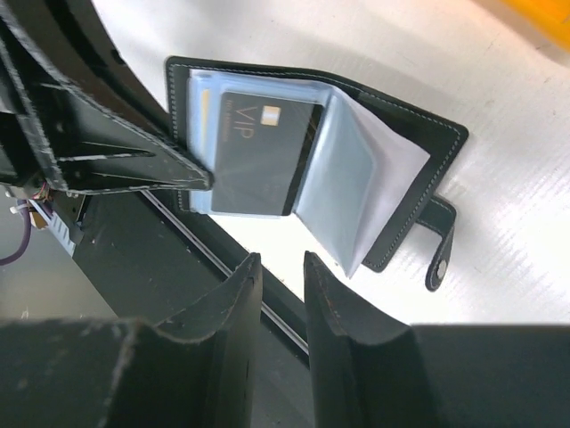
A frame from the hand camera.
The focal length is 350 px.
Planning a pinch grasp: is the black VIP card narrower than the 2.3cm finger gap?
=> no
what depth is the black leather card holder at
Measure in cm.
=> approx. 18.5cm
